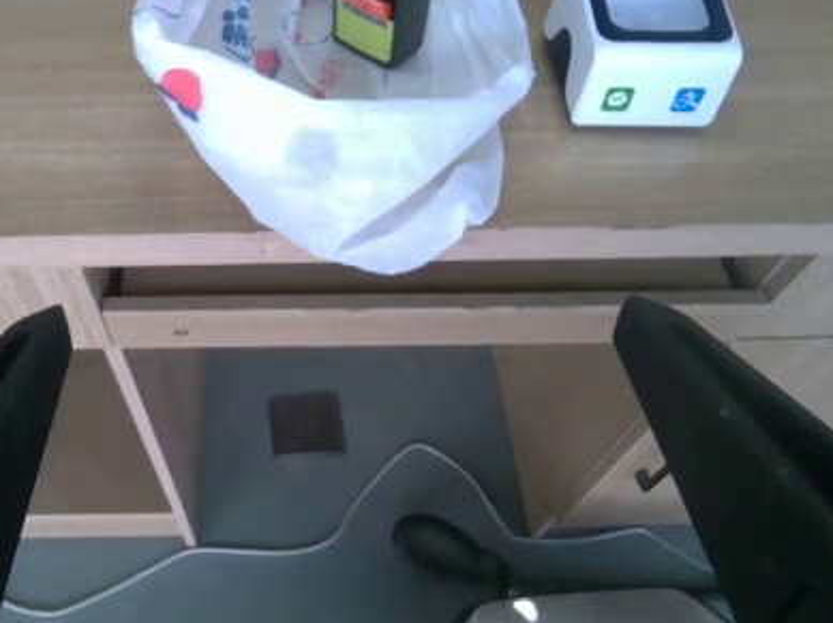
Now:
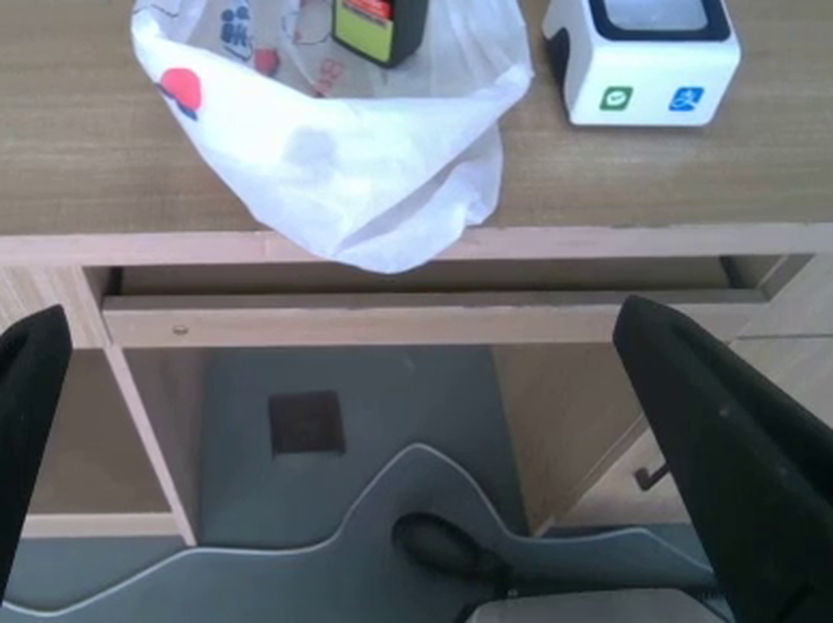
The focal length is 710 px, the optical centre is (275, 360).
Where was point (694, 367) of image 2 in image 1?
on the gripper
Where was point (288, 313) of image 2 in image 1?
[288, 314]
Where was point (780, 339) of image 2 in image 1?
[782, 340]
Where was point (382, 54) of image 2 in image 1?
[383, 55]
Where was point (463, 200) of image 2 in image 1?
[464, 201]
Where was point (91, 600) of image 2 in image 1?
[91, 600]
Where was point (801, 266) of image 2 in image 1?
[803, 267]
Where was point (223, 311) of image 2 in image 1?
[224, 312]
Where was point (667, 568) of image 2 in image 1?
[667, 568]
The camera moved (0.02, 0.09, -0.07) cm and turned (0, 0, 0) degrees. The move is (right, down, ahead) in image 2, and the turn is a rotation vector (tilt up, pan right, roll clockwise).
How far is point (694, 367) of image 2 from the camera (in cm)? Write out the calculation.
In image 1: it moves with the camera, so can't triangulate
Depth ≈ 11.0 cm
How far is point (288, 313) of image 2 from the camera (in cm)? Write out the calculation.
In image 1: (288, 314)
Lens distortion: small
Without the rotation = (288, 314) rotated by (0, 0, 0) degrees = (288, 314)
Parallax in y = 314 - 313 = 1 px, too small to triangulate
Depth ≈ 52.7 cm
